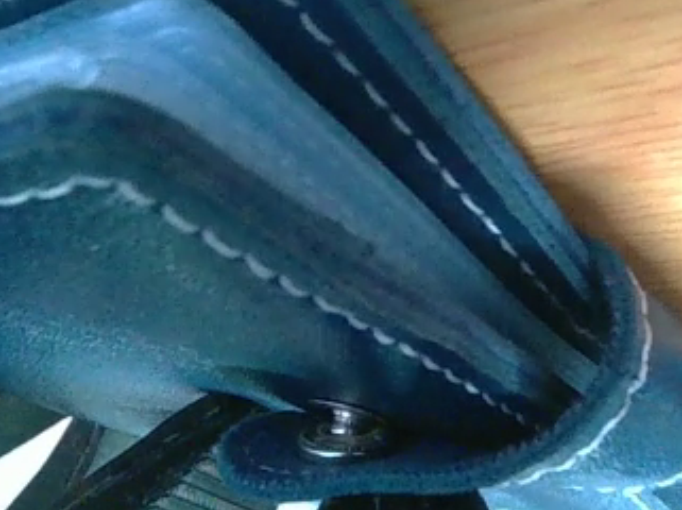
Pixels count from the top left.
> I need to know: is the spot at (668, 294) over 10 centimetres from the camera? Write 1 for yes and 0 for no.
0
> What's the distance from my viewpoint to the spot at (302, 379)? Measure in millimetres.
Around 73 millimetres.
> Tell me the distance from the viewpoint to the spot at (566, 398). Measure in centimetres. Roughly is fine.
Around 7 centimetres.
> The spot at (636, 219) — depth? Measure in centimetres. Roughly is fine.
Around 6 centimetres.
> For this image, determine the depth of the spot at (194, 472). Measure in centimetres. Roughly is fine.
Around 10 centimetres.
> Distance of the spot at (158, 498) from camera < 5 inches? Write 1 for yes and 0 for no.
1
